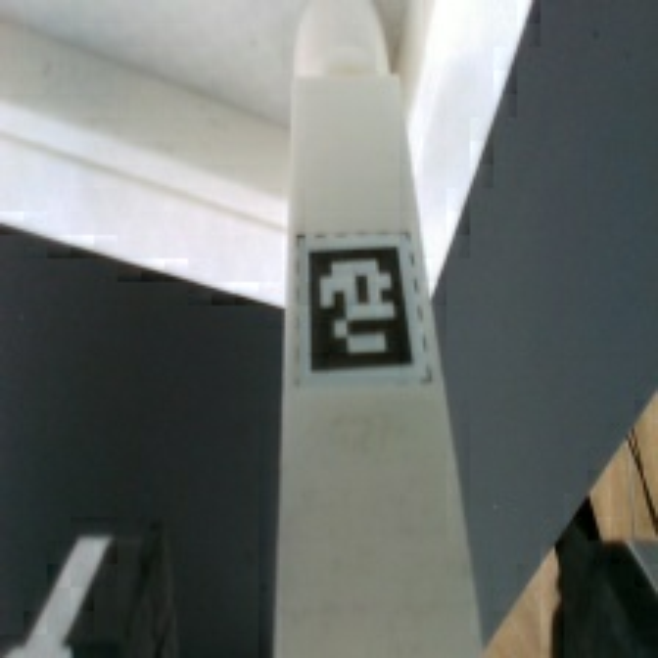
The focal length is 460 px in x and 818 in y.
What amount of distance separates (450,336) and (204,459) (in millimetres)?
142

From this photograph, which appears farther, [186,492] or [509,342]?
[186,492]

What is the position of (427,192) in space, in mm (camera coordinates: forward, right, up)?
(162, 33, 26)

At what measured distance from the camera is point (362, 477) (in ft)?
0.27

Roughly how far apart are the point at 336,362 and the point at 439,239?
0.09 meters

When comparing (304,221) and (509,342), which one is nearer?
(304,221)

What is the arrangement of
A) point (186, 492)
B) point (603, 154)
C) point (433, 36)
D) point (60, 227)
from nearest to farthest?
point (433, 36) < point (60, 227) < point (603, 154) < point (186, 492)

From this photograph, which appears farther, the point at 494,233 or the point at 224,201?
the point at 494,233

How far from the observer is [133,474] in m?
0.27

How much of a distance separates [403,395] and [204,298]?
0.480 feet

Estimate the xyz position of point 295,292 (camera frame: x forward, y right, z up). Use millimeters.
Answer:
(100, -8, 4)

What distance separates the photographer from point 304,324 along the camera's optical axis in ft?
0.32

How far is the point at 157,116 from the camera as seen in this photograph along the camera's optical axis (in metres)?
0.16

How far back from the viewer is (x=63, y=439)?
9.85 inches

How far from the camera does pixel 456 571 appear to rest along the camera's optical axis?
0.243 ft

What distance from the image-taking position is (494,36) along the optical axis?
140 mm

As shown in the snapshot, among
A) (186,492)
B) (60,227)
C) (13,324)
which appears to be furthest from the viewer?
(186,492)

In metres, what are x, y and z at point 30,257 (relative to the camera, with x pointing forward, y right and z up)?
(0.200, -0.130, 0.016)

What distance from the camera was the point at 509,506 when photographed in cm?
29.8

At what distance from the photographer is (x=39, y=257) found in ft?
0.66

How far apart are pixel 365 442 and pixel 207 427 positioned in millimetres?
185

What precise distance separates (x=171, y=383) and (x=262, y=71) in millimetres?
112
